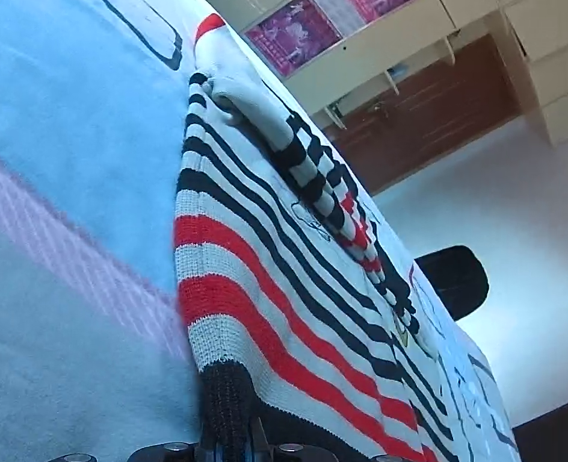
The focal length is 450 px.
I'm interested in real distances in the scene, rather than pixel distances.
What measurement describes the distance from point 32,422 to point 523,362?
2.91 metres

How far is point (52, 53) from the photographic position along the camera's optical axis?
17.3 cm

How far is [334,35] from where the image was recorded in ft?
8.75

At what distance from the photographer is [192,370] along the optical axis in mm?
153

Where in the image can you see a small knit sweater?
[279,269]

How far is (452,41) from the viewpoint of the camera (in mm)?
3110

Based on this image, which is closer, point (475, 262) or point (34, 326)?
point (34, 326)

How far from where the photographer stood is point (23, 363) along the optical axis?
0.10 m

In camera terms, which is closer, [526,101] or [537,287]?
[537,287]

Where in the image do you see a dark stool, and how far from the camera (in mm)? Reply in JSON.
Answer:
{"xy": [452, 276], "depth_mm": 2982}

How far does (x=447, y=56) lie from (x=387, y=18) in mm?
684

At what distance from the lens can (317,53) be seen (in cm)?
274.2

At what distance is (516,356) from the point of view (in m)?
2.50

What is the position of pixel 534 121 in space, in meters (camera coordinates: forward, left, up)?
(3.329, -2.104, 1.012)

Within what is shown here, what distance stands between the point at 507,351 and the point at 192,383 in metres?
2.89

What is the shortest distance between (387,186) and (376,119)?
2.273ft

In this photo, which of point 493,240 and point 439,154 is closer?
point 493,240

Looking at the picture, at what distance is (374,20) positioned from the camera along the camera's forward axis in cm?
260.6

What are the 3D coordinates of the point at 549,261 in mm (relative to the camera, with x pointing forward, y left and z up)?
(2733, -1837, -119)
